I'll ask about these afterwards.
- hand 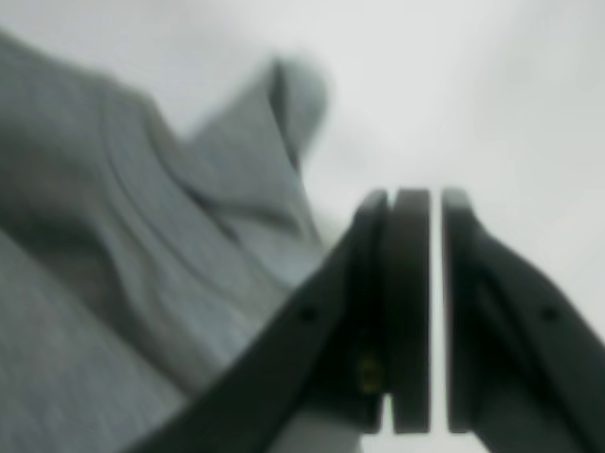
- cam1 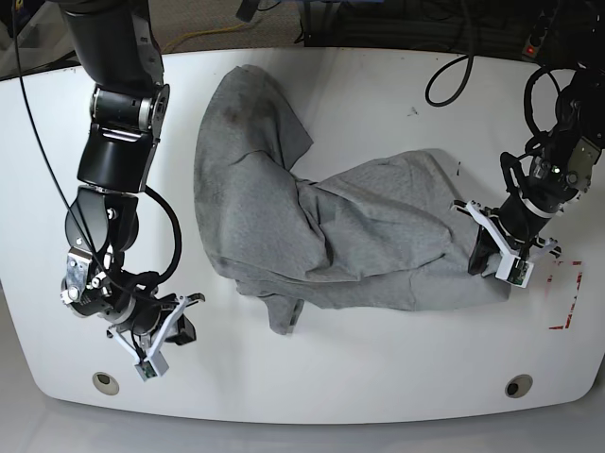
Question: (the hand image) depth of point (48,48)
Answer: about 0.338 metres

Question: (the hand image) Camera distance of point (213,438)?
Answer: about 0.064 metres

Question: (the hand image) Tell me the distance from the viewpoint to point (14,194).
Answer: about 0.306 metres

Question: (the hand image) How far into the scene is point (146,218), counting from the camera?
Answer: about 0.298 metres

